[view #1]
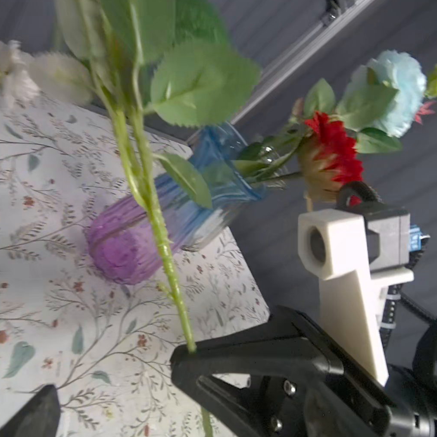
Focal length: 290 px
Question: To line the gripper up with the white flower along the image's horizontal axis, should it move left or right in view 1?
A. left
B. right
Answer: A

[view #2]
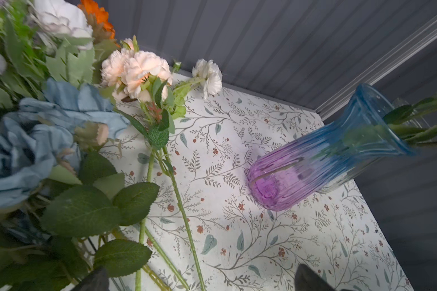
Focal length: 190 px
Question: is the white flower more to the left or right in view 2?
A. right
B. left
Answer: B

